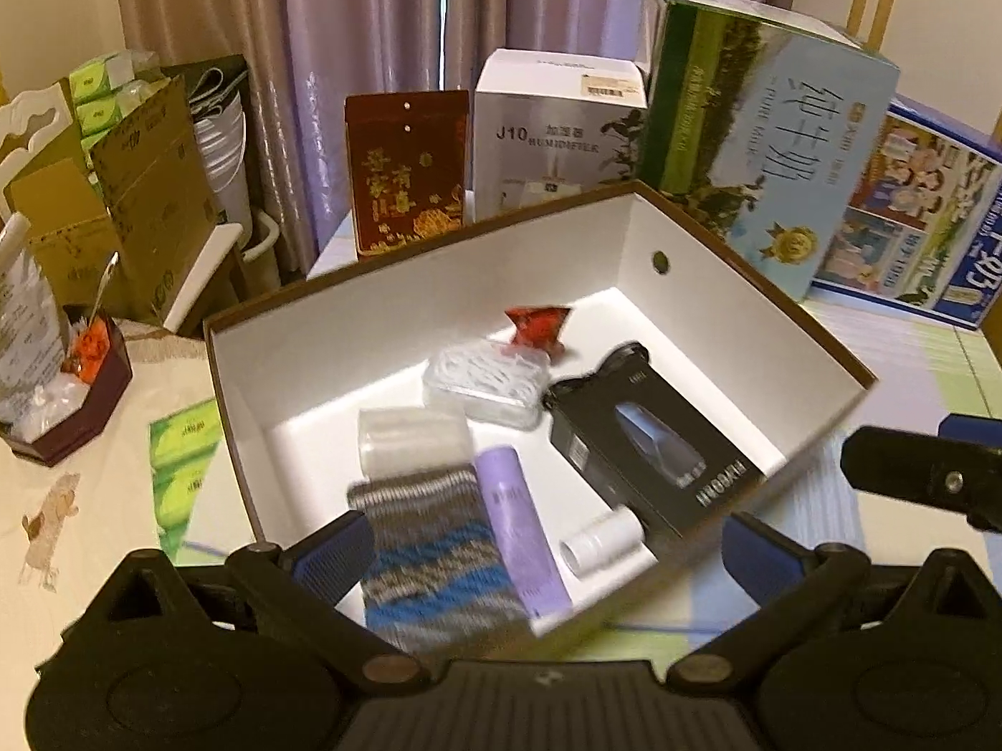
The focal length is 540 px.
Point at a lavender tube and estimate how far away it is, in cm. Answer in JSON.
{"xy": [516, 524], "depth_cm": 31.8}
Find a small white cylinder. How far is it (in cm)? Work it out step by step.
Pixel: (616, 534)
Edge pixels: (566, 564), (638, 520)
Size in the image = sqrt((638 - 566)**2 + (564 - 520)**2) = 84 px
Physical size ~ 5.1 cm
Depth = focal length * physical size / size in the image = 540 * 5.1 / 84 = 32.8 cm
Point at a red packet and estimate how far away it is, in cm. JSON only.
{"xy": [404, 140], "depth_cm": 40.4}
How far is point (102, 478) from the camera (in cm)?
58.8
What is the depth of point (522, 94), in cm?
36.5
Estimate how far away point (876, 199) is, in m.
0.44
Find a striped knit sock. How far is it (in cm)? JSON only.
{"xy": [436, 586], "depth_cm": 28.3}
